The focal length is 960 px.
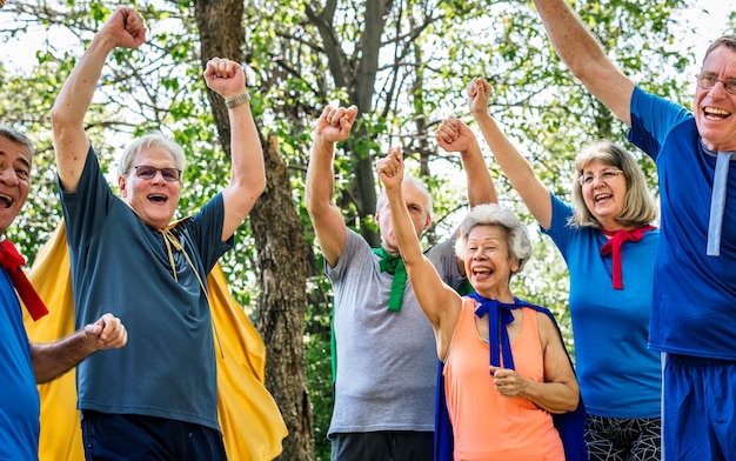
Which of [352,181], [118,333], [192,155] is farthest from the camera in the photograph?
[352,181]

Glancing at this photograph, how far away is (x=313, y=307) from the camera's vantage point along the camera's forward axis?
1239 cm

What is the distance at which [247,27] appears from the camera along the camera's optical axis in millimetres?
11969

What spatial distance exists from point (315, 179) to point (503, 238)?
0.88 m

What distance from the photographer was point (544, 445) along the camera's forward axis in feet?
12.0

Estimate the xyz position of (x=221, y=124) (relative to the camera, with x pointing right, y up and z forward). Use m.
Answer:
(-1.14, 0.83, 7.47)

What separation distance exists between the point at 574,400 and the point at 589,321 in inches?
14.1

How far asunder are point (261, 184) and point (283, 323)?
10.3 ft

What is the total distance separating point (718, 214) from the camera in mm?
2963

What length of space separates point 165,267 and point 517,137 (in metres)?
9.27

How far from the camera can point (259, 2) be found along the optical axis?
12.1 meters

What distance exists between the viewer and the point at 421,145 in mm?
13258

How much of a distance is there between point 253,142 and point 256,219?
3.22 metres

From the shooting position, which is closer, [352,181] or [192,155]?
[192,155]

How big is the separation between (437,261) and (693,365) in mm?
1558

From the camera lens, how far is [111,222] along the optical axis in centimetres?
355

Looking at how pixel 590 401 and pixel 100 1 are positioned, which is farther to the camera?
pixel 100 1

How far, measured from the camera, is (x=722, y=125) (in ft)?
9.91

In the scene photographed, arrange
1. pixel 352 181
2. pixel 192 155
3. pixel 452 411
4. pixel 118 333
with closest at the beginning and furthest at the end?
pixel 118 333 → pixel 452 411 → pixel 192 155 → pixel 352 181

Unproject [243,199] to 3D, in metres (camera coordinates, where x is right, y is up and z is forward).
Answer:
(-0.52, 0.13, 4.05)

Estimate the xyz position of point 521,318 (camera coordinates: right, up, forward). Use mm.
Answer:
(624, -356, 3908)

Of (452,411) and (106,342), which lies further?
(452,411)

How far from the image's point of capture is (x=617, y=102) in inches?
133
